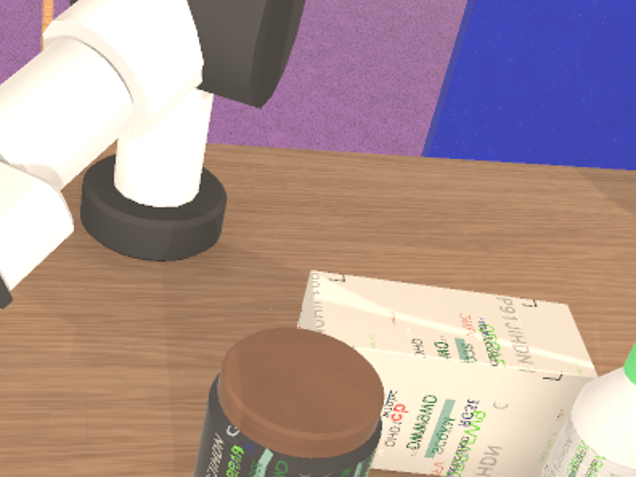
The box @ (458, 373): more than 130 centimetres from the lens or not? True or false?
False
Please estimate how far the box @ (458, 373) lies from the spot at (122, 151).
About 30.0 centimetres
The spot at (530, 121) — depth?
About 205.4 centimetres
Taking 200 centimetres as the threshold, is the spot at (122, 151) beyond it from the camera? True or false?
False
